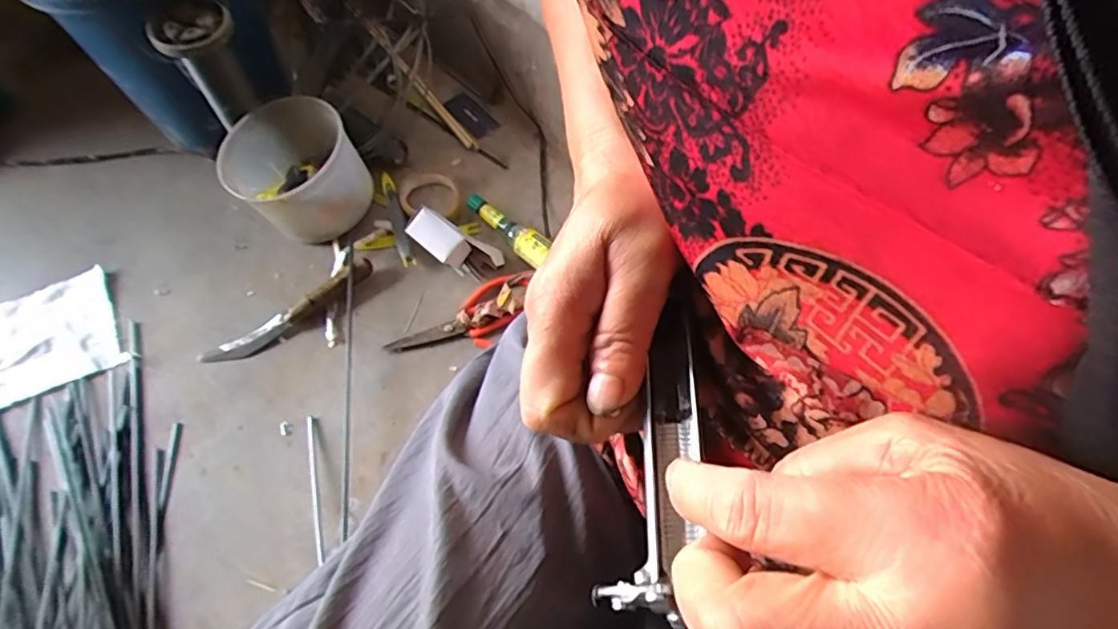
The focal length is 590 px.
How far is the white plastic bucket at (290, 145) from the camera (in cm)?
78.1
